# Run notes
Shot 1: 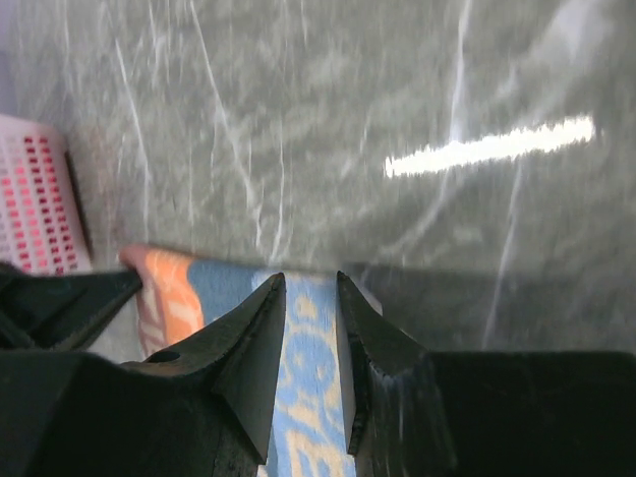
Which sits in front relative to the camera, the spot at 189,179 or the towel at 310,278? the towel at 310,278
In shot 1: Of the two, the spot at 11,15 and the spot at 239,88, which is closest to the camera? the spot at 239,88
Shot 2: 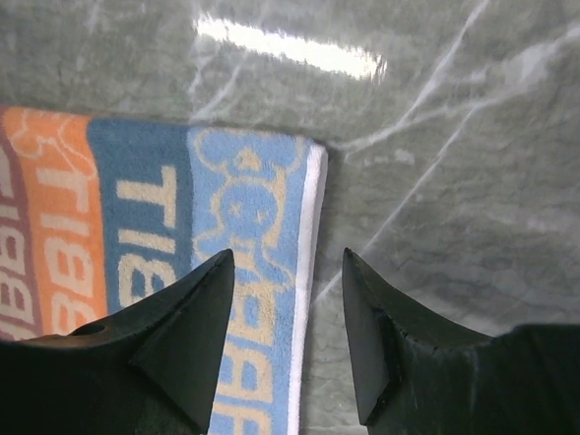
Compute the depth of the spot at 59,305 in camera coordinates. 25.9 cm
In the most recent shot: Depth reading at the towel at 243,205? 18.8 cm
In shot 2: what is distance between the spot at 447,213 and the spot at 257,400 14.5 cm
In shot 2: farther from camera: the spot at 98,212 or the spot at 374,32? the spot at 98,212
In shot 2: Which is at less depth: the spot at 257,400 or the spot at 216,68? the spot at 216,68
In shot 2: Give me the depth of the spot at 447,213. 16.1 cm
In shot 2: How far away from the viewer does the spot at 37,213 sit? 24.5 cm
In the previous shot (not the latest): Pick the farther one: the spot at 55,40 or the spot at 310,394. the spot at 55,40
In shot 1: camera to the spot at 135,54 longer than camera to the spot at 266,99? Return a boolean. true
